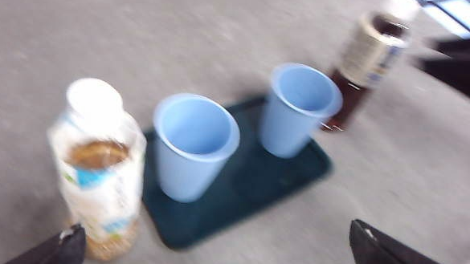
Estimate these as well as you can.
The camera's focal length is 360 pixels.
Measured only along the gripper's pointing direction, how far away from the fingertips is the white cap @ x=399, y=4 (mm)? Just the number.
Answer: 350
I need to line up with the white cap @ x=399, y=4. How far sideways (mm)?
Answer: 208 to the right
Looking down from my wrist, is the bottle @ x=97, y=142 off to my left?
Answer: Yes
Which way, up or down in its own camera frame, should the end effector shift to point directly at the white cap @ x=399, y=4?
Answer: up
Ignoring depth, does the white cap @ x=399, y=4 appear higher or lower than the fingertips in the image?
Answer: Higher
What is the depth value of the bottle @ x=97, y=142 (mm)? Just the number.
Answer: 259
